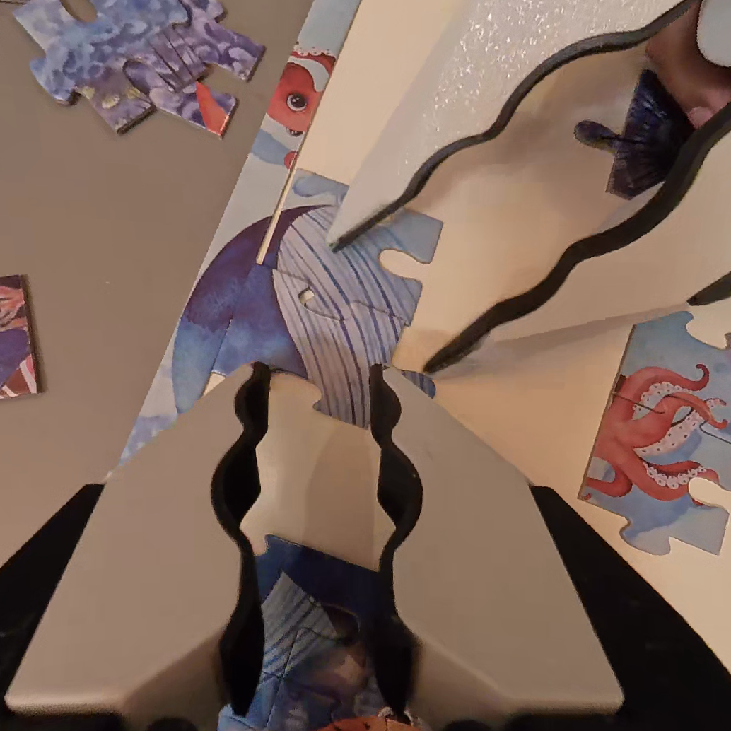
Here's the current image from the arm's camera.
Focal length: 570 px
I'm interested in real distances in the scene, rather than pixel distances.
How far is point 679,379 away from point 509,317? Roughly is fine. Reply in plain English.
Around 3 inches, point to point.
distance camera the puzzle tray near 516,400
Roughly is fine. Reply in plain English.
The depth is 7 inches.
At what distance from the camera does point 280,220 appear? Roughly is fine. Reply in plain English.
Roughly 7 inches.
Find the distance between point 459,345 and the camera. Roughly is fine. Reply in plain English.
Point 459,345 sits about 6 inches away.
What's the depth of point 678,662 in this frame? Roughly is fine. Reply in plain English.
Approximately 3 inches.
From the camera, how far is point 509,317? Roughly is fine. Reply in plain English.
It's 6 inches away.
